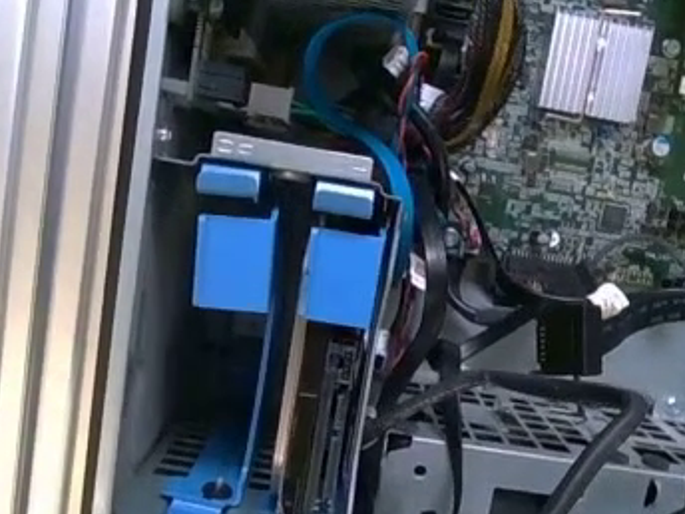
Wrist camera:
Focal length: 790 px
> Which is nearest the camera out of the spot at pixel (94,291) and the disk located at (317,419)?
The disk located at (317,419)
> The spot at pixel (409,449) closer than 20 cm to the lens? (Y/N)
N
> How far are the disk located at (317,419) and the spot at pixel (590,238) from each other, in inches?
About 7.2 in
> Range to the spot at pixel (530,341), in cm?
About 35.4 cm
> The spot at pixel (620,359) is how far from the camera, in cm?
About 36.6 cm
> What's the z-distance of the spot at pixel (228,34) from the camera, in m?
About 0.246 m
